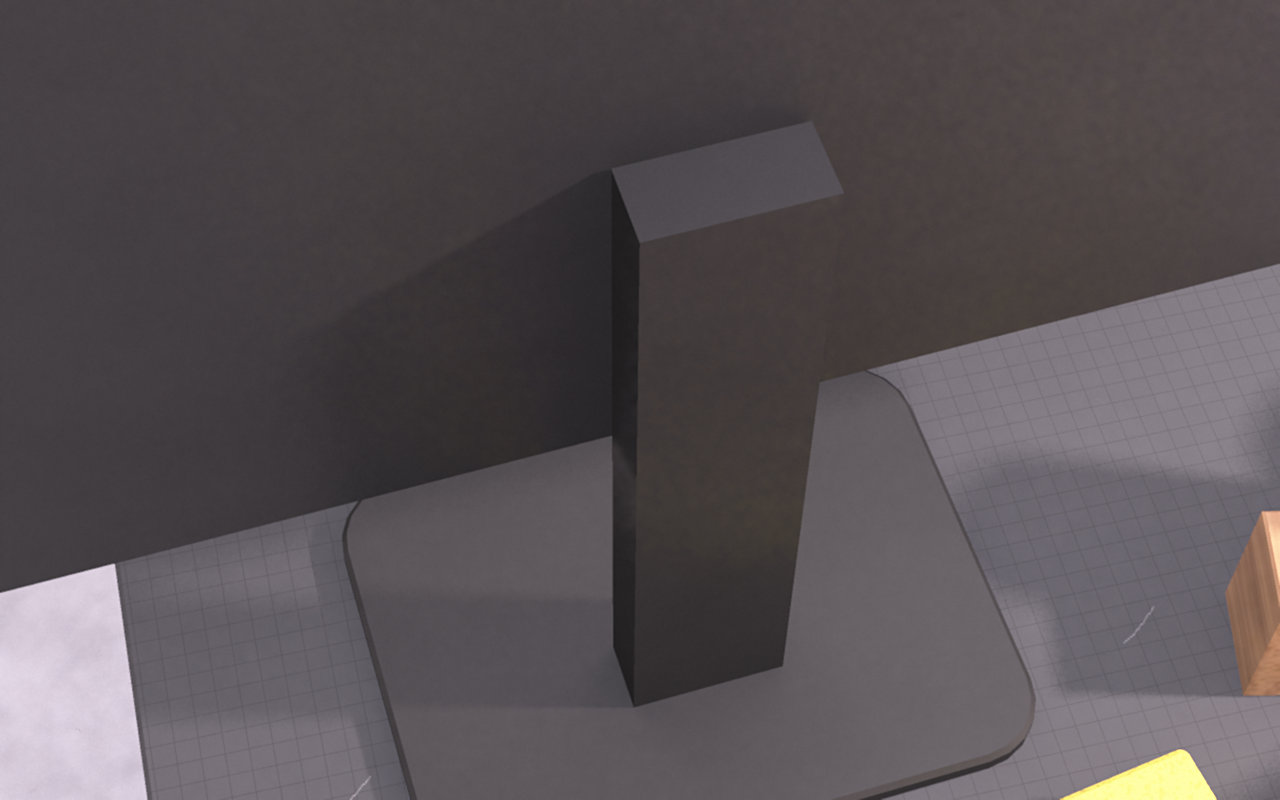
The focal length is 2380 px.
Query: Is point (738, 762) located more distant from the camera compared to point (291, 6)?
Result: Yes
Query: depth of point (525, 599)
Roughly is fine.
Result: About 34in.
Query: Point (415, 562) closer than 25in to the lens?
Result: No
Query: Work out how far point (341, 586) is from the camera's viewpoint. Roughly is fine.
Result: It's about 34in away.
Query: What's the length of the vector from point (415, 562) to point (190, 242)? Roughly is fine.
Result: Roughly 11in in a straight line.
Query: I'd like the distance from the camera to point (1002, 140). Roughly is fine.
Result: Close to 26in.
